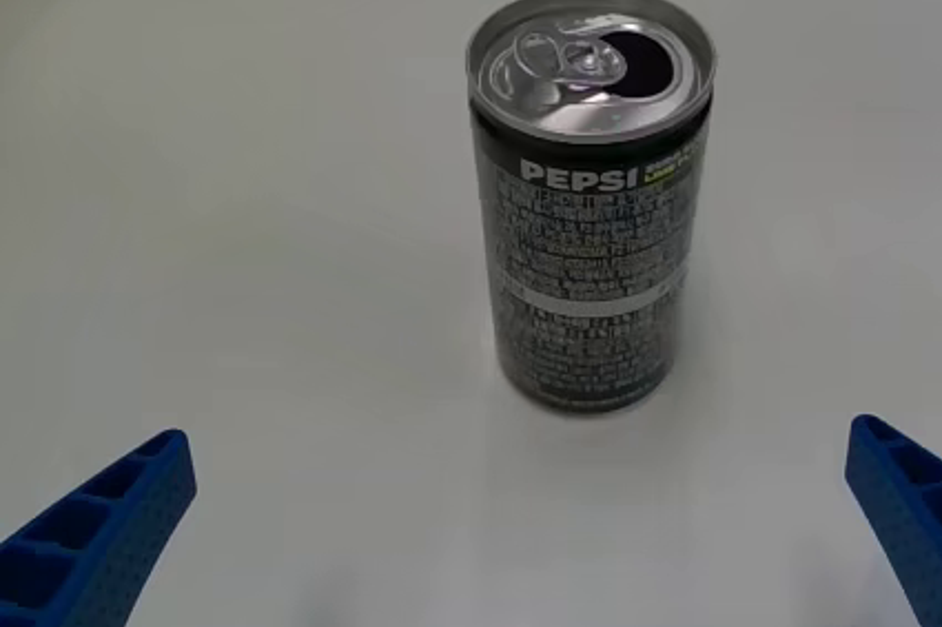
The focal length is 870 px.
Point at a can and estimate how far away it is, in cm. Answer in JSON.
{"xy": [588, 142], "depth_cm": 16.9}
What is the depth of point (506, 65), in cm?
18.4
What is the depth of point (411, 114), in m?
0.335
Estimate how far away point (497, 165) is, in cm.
18.3
